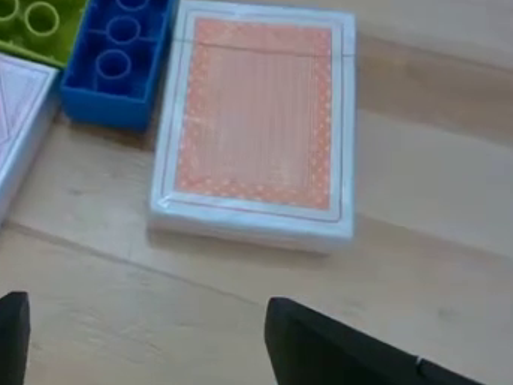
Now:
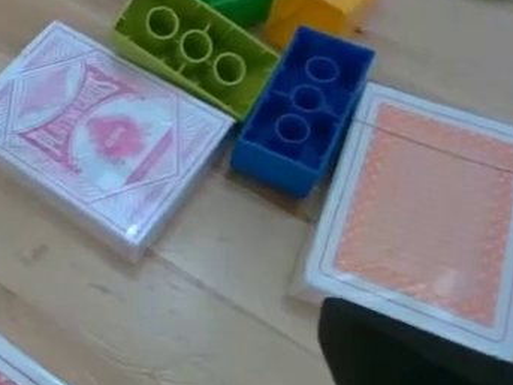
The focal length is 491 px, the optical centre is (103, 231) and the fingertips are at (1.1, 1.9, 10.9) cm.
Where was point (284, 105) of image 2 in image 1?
[103, 42]
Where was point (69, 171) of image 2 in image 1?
out of view
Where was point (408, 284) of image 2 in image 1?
[247, 188]
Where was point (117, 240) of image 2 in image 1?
out of view
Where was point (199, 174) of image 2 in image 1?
[33, 133]
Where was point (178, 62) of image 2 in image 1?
out of view
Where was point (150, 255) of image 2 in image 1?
[8, 226]
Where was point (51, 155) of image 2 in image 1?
out of view
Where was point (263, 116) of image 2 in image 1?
[83, 58]
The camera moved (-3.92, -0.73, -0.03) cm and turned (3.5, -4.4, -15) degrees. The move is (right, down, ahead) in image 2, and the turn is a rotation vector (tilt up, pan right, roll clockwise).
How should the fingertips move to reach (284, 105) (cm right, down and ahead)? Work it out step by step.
Match in image 1: (103, 42)
Lens distortion: small
Without the rotation = (103, 42) rotated by (-3.5, 4.4, 15) degrees = (184, 85)
Shift in x = 184 - 284 = -100 px
Pixels from centre = 184 - 103 = 81 px
Depth = (focal length · move right - pixels from centre · move ahead) / shift = (491 · (-3.92) - 81 · (-0.03)) / (-100) = (-1924.72 - (-2.43)) / (-100) = -1922.29 / (-100) = 19.2 cm
Right of the camera = (x - centre x) · depth / focal length = (284 - 103) · 19.2 / 491 = 7.1 cm
Down from the camera = (y - centre y) · depth / focal length = (105 - 231) · 19.2 / 491 = -4.9 cm
Offset = (right, down, depth) - fingertips = (7.1, -4.9, 19.2) - (1.1, 1.9, 10.9) = (6.0, -6.8, 8.3) cm
Between the fingers? no
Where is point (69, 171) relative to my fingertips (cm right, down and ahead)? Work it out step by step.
Match in image 1: out of view, so can't triangulate
Depth by eye ≈ 18.3 cm
Right of the camera = (x - centre x) · depth / focal length = (69 - 103) · 18.3 / 491 = -1.3 cm
Down from the camera = (y - centre y) · depth / focal length = (171 - 231) · 18.3 / 491 = -2.2 cm
Offset = (right, down, depth) - fingertips = (-1.3, -2.2, 18.3) - (1.1, 1.9, 10.9) = (-2.4, -4.1, 7.4) cm
Between the fingers? no
